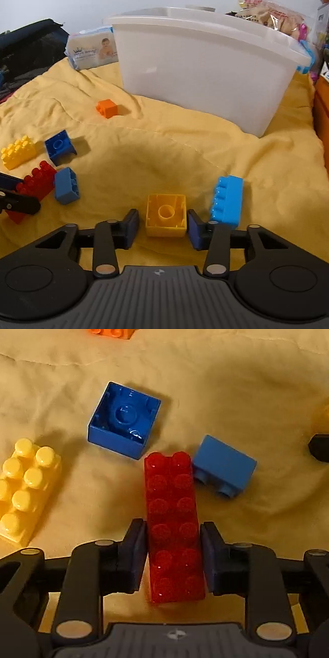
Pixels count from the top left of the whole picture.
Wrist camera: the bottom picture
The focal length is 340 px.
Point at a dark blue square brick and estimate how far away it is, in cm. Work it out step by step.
Pixel: (124, 425)
Edges: (111, 451), (134, 389)
Size in the image = √((134 − 111)² + (451 − 389)²) = 66 px
Physical size ≈ 3.6 cm
Depth = focal length × physical size / size in the image = 340 × 3.6 / 66 = 18.5 cm
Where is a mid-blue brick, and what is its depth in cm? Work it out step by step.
Pixel: (223, 466)
Edges: (194, 453), (248, 483)
Size in the image = √((248 − 194)² + (483 − 453)²) = 62 px
Physical size ≈ 3.2 cm
Depth = focal length × physical size / size in the image = 340 × 3.2 / 62 = 17.5 cm
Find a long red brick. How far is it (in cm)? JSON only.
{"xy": [173, 520], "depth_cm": 14.2}
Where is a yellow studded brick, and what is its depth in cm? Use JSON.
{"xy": [21, 489], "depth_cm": 14.3}
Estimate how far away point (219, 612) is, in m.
0.14
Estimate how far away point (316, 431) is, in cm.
21.6
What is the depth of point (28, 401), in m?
0.19
